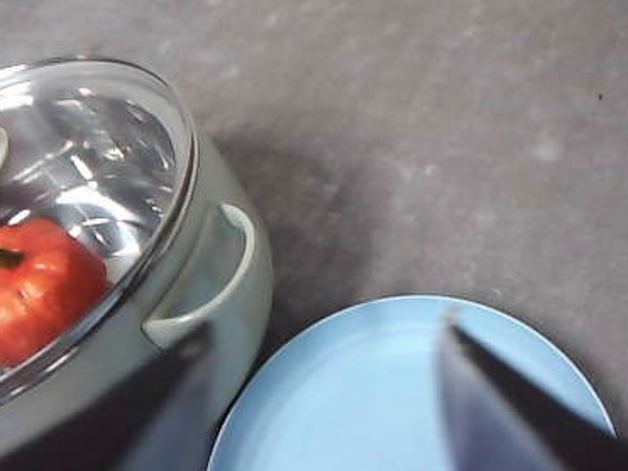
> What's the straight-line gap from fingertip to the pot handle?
238 mm
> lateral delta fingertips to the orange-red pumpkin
156 mm left
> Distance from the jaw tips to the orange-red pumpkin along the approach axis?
232 mm
